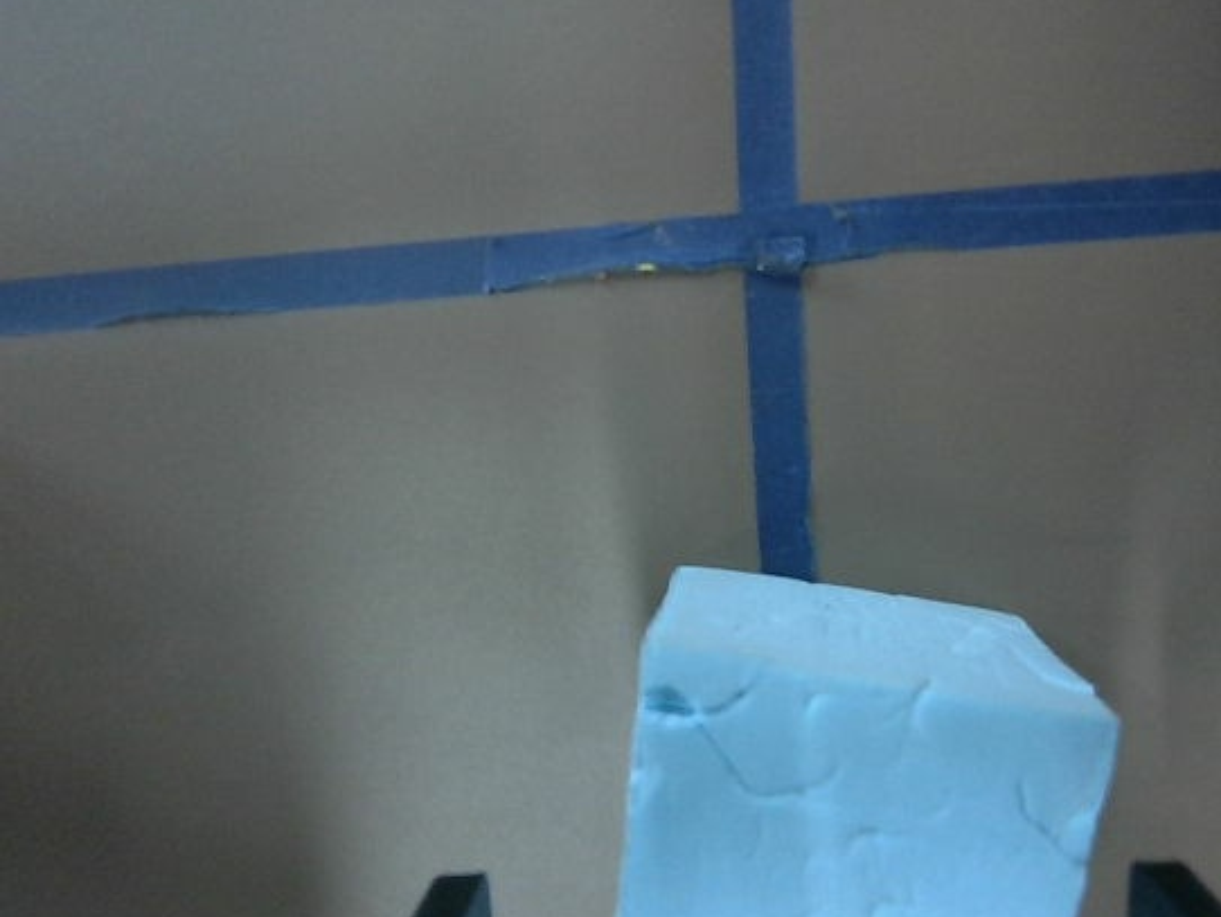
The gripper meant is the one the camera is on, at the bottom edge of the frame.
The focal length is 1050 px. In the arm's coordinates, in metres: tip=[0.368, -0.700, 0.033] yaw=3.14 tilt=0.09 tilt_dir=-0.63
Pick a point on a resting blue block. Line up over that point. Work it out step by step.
Resting blue block: at (868, 771)
Going straight down, the gripper lands at: (802, 890)
Gap right in the picture: about 0.009 m
Gap up in the picture: about 0.027 m
Picture right, in the arm's axes = (cos(yaw), sin(yaw)) = (cos(3.14), sin(3.14)) = (-1.000, 0.002)
Picture up, in the arm's axes = (-sin(yaw), cos(yaw)) = (-0.002, -1.000)
Move = gap right * picture right + gap up * picture up = 0.009 * (-1.000, 0.002) + 0.027 * (-0.002, -1.000) = (-0.009, -0.027) m
Target = tip + move = (0.368, -0.700) + (-0.009, -0.027) = (0.359, -0.727) m
Distance to move = sqrt((-0.009)^2 + (-0.027)^2) = 0.028 m
Lined up to begin with (within 0.02 m)? 0.028 >= 0.02, so no
